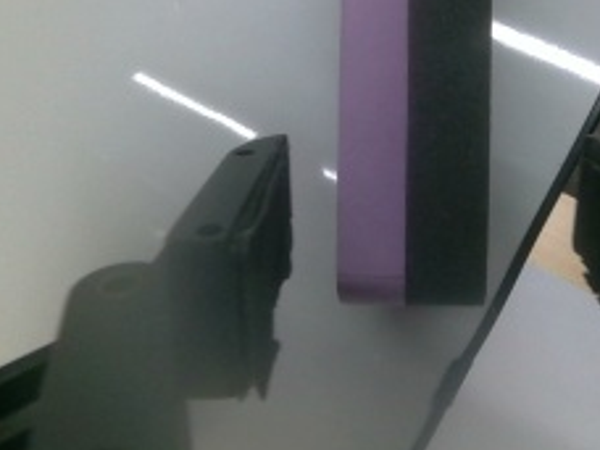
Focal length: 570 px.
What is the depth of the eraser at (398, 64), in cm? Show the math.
Actual size ≈ 2.7 cm
Endpoints: (339, 64), (486, 66)
Apparent size = √((486 − 339)² + (66 − 64)²) = 147 px
Depth = focal length × actual size / apparent size = 570 × 2.7 / 147 = 10.5 cm
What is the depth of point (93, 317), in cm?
5.9
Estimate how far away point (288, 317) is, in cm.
15.5
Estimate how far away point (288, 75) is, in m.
0.156
